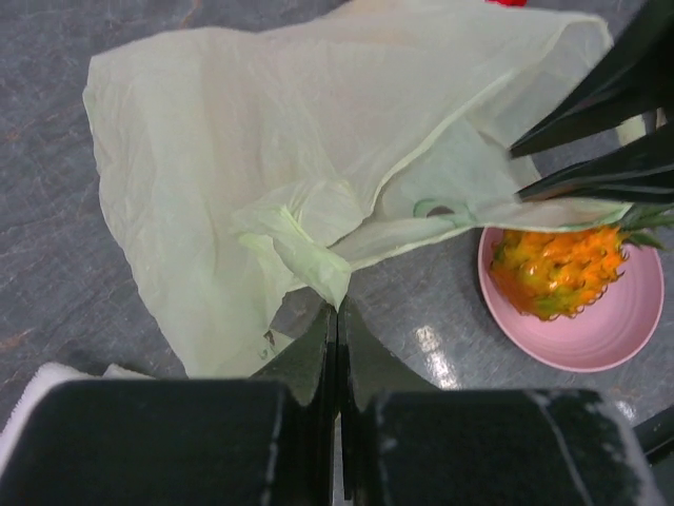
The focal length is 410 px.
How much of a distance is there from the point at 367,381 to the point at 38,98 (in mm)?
517

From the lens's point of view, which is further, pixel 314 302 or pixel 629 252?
pixel 629 252

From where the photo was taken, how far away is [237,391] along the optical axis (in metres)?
0.03

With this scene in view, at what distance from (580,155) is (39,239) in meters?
0.59

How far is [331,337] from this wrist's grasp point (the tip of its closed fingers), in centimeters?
4.5

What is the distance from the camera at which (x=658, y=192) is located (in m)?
0.21

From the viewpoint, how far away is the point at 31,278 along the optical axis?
39.0 centimetres

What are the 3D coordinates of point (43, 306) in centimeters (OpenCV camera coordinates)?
(-28.3, 4.9, 38.5)

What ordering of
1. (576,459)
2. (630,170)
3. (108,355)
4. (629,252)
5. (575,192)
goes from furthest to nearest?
(629,252)
(108,355)
(575,192)
(630,170)
(576,459)

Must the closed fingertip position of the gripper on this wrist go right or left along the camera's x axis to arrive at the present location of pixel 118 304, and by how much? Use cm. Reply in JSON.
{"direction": "left", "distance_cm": 21.3}

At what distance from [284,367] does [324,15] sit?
1.640ft

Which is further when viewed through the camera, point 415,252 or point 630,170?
point 415,252

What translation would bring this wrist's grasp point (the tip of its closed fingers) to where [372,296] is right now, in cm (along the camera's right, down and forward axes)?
(3.1, 2.4, 26.8)

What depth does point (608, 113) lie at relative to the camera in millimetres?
214

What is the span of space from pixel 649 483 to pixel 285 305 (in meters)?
0.39

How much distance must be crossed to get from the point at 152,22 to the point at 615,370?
0.63 meters

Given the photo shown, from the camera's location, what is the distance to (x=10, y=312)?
38.1 cm

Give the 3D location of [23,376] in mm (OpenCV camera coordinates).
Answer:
(-290, 111, 371)

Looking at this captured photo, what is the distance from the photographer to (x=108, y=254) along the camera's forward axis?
0.40 m

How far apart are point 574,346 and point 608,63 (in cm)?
31.4

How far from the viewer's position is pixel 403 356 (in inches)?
16.04

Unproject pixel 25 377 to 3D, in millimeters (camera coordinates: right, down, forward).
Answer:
(-288, 112, 371)

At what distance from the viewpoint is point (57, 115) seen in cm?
42.8

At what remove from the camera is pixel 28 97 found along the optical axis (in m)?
0.43

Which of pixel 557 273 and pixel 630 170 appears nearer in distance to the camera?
pixel 630 170

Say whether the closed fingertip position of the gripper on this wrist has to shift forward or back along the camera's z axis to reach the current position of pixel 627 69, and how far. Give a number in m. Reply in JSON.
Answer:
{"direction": "forward", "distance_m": 0.033}

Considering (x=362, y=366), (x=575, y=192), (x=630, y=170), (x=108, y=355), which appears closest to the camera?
(x=362, y=366)
